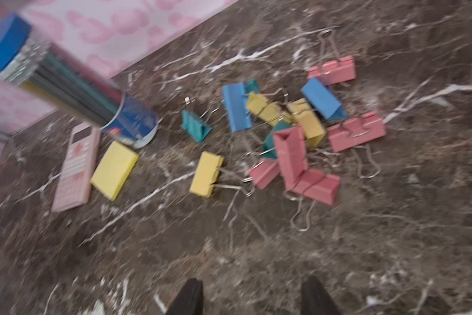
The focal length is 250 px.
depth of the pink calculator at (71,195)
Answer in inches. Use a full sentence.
From the viewpoint of this photo, the pink calculator at (71,195) is 16.8 inches away.

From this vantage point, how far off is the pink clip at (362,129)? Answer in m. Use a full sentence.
Seen from the camera, the pink clip at (362,129) lies at a depth of 0.248 metres.

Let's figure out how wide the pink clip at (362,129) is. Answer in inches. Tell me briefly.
Width-wise, the pink clip at (362,129) comes in at 1.1 inches.

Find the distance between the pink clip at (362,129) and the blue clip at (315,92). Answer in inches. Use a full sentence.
The distance of the pink clip at (362,129) from the blue clip at (315,92) is about 2.5 inches.

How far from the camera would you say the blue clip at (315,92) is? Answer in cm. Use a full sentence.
The blue clip at (315,92) lies at roughly 27.6 centimetres from the camera.

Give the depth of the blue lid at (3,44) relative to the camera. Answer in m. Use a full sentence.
From the lens, the blue lid at (3,44) is about 0.245 metres away.

